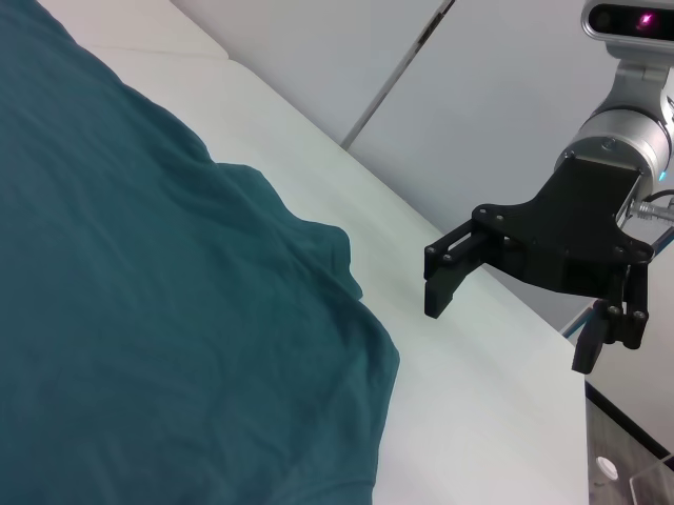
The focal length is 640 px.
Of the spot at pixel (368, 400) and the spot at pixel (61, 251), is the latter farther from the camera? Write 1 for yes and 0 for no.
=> 0
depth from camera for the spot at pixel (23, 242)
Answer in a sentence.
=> The range from the camera to the spot at pixel (23, 242) is 34.2 cm.
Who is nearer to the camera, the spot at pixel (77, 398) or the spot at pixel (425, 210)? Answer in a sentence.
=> Measured from the camera, the closer of the spot at pixel (77, 398) and the spot at pixel (425, 210) is the spot at pixel (77, 398).
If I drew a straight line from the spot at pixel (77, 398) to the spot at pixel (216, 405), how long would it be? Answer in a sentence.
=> A straight line from the spot at pixel (77, 398) to the spot at pixel (216, 405) would be 7.2 cm long.
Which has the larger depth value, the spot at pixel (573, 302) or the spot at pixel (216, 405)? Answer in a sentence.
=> Out of the spot at pixel (573, 302) and the spot at pixel (216, 405), the one further from the camera is the spot at pixel (573, 302).
